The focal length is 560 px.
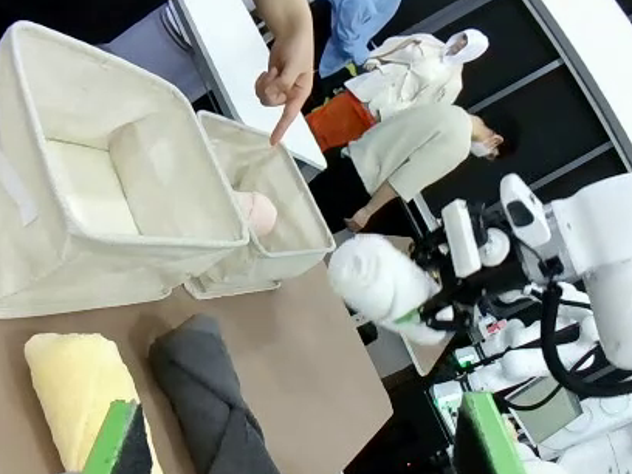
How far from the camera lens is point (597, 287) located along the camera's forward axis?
555 mm

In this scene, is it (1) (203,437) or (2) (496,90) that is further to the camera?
(2) (496,90)

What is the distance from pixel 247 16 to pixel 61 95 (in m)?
1.406

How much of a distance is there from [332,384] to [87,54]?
0.664 m

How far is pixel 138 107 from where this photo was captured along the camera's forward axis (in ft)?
2.042

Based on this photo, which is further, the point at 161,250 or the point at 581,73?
the point at 581,73

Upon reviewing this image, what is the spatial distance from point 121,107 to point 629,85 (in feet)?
13.426

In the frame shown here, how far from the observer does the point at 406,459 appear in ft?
6.768

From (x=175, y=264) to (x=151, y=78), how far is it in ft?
0.695

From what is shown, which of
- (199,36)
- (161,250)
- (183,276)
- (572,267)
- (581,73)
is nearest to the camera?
(161,250)

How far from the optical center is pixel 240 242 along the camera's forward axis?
1.903 feet

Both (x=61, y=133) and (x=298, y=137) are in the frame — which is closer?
(x=61, y=133)

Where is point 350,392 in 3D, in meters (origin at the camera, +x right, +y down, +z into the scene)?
(0.064, 0.282, 0.994)

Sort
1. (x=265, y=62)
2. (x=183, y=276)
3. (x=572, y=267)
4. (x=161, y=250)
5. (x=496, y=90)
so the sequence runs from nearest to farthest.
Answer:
(x=161, y=250), (x=572, y=267), (x=183, y=276), (x=265, y=62), (x=496, y=90)

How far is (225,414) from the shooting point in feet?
1.699

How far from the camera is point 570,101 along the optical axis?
4.064m

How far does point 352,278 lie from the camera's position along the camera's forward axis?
2.013ft

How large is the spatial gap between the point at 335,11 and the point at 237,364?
1729 mm

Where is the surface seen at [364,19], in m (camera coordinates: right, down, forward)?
(0.192, -0.840, 2.063)

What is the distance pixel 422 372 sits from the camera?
203.7cm

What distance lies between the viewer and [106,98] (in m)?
0.571

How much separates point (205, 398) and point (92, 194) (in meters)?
0.266

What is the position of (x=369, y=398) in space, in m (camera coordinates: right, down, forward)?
(0.106, 0.316, 1.069)
